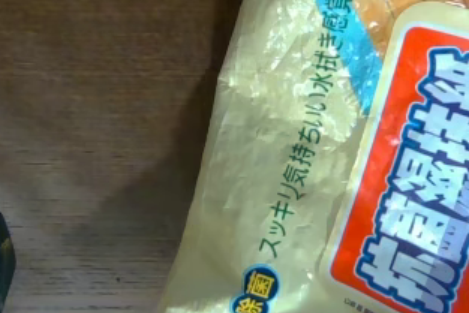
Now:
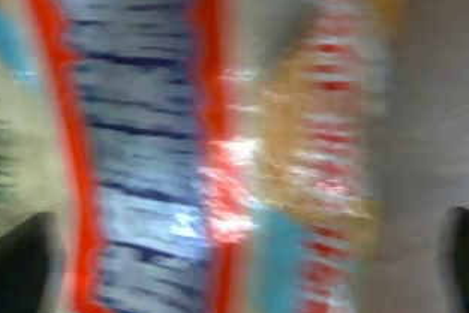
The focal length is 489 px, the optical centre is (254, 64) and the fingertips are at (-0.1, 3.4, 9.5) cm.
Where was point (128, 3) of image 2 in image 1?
out of view
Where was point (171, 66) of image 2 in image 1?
out of view
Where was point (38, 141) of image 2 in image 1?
[337, 144]
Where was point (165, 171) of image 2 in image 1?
[458, 193]
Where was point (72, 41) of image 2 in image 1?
[425, 88]
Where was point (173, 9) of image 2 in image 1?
out of view
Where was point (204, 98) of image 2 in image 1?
out of view
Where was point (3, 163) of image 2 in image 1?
[303, 154]
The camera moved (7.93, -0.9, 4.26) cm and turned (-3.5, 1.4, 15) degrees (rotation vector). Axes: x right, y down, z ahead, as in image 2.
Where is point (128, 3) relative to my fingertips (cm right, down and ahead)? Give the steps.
Same point in image 1: out of view, so can't triangulate
Depth by eye ≈ 8.7 cm
Right of the camera = (x - centre x) * depth / focal length = (128 - 254) * 8.7 / 489 = -2.2 cm
Down from the camera = (y - centre y) * depth / focal length = (3 - 64) * 8.7 / 489 = -1.1 cm
From the fingertips = (right, down, depth) - fingertips = (-2.2, -1.1, 8.7) - (-0.1, 3.4, 9.5) = (-2.1, -4.5, -0.8) cm
Would closing now pinch that exact spot? no
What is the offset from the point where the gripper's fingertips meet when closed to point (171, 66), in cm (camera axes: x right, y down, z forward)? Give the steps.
Same point in image 1: out of view, so can't triangulate
Depth by eye ≈ 8.9 cm
Right of the camera = (x - centre x) * depth / focal length = (171 - 254) * 8.9 / 489 = -1.5 cm
Down from the camera = (y - centre y) * depth / focal length = (66 - 64) * 8.9 / 489 = 0.0 cm
From the fingertips = (right, down, depth) - fingertips = (-1.5, 0.0, 8.9) - (-0.1, 3.4, 9.5) = (-1.4, -3.4, -0.6) cm
Would closing now pinch that exact spot? no
